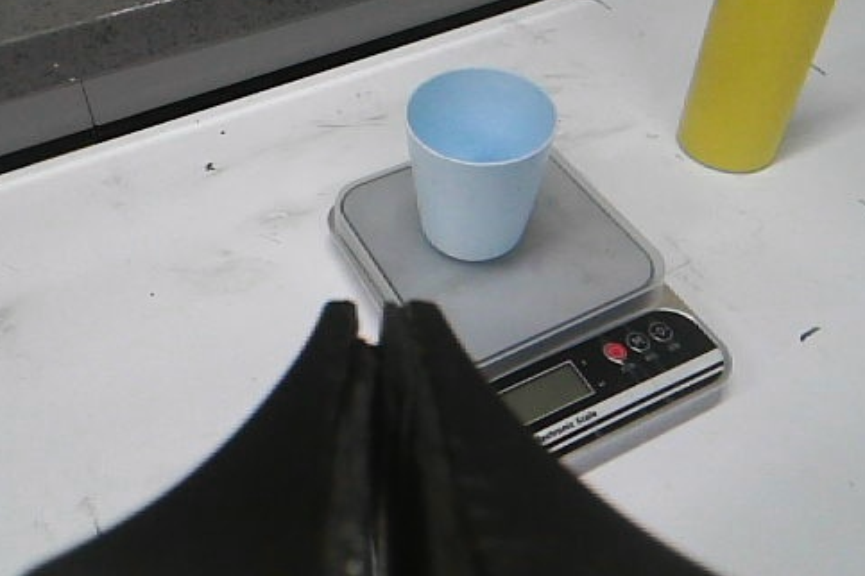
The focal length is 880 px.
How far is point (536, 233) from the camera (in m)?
0.481
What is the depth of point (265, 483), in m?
0.073
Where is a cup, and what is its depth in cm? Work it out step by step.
Location: (482, 124)
Opposite edges: (481, 68), (481, 260)
Span in the image = 260 - 68 = 192 px
Physical span ≈ 9.9 cm
Distance = focal length × physical span / span in the image = 880 × 9.9 / 192 = 45.4 cm
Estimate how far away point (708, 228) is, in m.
0.533
